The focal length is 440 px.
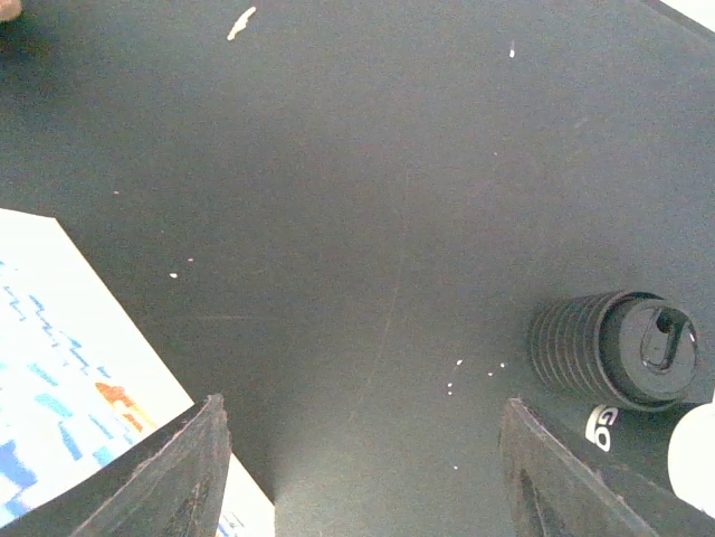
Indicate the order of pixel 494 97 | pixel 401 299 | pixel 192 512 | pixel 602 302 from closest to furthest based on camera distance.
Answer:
pixel 192 512 < pixel 602 302 < pixel 401 299 < pixel 494 97

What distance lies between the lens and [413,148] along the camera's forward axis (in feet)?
1.307

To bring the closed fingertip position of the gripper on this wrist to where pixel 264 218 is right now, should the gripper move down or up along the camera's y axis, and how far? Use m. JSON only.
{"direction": "up", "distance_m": 0.076}

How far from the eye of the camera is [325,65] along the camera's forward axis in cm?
39.4

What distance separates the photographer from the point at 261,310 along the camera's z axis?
1.152 feet

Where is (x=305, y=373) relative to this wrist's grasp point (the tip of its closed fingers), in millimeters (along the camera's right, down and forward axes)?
(-41, 49, 255)

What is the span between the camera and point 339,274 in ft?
1.205

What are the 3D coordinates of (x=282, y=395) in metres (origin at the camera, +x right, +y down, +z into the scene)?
(-0.056, 0.099, 0.344)

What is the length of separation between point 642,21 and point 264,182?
18.02 inches

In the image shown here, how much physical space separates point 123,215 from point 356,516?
0.982 feet

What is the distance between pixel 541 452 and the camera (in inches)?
2.91

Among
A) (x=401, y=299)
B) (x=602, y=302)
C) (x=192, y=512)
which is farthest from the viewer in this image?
(x=401, y=299)

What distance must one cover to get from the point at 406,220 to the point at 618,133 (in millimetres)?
255

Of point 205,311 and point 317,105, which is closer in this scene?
point 205,311

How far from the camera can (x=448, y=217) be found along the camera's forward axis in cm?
39.4

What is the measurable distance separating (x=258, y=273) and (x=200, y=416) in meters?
0.278

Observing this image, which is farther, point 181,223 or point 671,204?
point 671,204

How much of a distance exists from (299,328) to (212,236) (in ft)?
0.334

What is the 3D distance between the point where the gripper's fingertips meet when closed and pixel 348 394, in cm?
26.7

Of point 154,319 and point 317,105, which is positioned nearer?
point 154,319

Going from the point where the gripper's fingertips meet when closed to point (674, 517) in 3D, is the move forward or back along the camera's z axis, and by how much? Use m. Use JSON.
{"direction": "back", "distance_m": 0.045}

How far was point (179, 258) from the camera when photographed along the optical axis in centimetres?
34.5

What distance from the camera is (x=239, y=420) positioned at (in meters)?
0.335

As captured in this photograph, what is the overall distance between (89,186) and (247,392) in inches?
7.98

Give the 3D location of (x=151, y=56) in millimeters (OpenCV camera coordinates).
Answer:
(-170, -180, 365)

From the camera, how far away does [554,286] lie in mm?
405

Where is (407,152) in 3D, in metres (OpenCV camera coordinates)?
(0.049, -0.106, 0.396)
